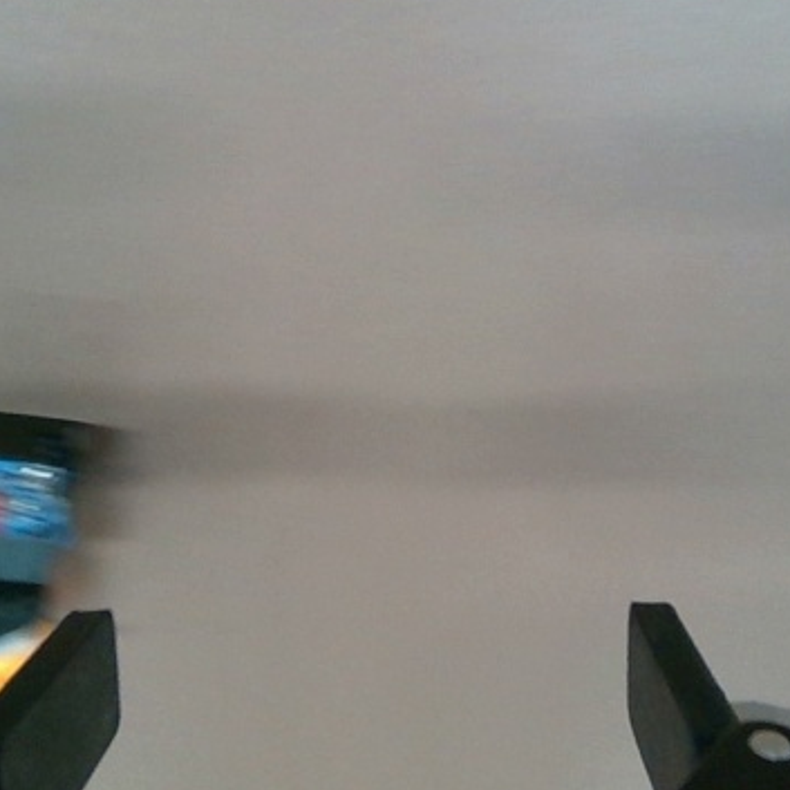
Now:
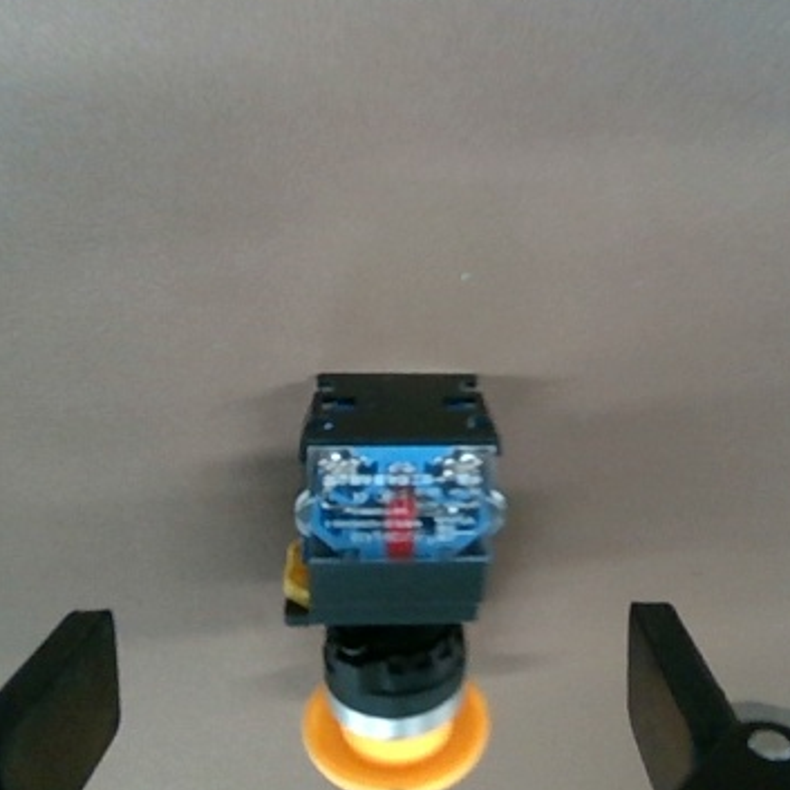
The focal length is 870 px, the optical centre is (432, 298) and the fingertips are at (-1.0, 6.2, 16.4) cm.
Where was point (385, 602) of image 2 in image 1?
out of view
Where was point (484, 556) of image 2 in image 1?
[49, 538]
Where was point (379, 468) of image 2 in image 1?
out of view
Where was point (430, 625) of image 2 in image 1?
[10, 581]
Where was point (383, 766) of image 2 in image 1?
out of view
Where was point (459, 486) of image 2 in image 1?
[38, 492]
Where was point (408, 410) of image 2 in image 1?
[14, 438]
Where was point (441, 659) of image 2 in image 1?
[17, 606]
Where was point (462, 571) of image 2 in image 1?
[31, 548]
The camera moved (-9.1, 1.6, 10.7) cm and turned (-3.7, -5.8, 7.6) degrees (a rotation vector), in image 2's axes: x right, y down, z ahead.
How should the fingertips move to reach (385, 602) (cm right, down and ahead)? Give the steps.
Same point in image 1: out of view, so can't triangulate
Depth ≈ 15.4 cm
Right of the camera = (x − centre x) × depth ÷ focal length = (385 − 432) × 15.4 ÷ 870 = -0.8 cm
Down from the camera = (y − centre y) × depth ÷ focal length = (602 − 298) × 15.4 ÷ 870 = 5.4 cm
Offset = (right, down, depth) − fingertips = (-0.8, 5.4, 15.4) − (-1.0, 6.2, 16.4) = (0.2, -0.8, -1.0) cm
Between the fingers? yes
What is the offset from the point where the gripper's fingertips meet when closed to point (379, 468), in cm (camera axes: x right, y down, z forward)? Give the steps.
Same point in image 1: out of view, so can't triangulate
Depth ≈ 14.8 cm
Right of the camera = (x − centre x) × depth ÷ focal length = (379 − 432) × 14.8 ÷ 870 = -0.9 cm
Down from the camera = (y − centre y) × depth ÷ focal length = (468 − 298) × 14.8 ÷ 870 = 2.9 cm
Offset = (right, down, depth) − fingertips = (-0.9, 2.9, 14.8) − (-1.0, 6.2, 16.4) = (0.1, -3.3, -1.6) cm
Between the fingers? no
